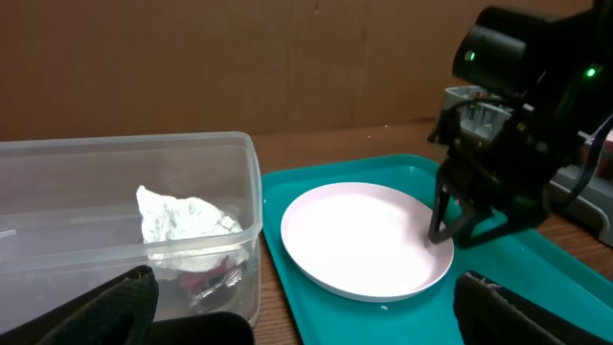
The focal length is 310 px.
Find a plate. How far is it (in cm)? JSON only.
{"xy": [360, 248], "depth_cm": 34.4}
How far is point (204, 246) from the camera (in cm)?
20.4
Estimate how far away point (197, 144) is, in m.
0.347
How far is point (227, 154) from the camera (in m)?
0.357
